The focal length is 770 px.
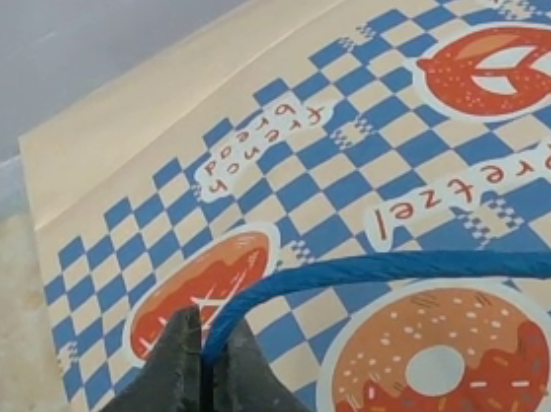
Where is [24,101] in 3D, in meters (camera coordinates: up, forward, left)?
(0.066, 0.481, 0.160)

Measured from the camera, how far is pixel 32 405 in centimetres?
44.4

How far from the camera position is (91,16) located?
1.476 ft

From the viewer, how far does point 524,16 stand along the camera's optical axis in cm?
27.0

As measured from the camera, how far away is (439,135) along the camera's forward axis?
236 millimetres

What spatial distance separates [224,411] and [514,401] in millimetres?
101

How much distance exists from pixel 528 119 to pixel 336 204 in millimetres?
60

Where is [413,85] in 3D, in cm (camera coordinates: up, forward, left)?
(3.9, 25.9, -4.5)

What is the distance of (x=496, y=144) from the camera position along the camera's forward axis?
225 mm

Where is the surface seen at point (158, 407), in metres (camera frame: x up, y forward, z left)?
(-0.025, 0.095, 0.015)

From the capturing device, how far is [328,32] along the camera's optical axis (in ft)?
1.01

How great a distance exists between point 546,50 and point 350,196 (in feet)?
0.26

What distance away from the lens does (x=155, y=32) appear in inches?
18.61

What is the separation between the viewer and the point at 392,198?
0.23m

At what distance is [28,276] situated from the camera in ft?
1.59
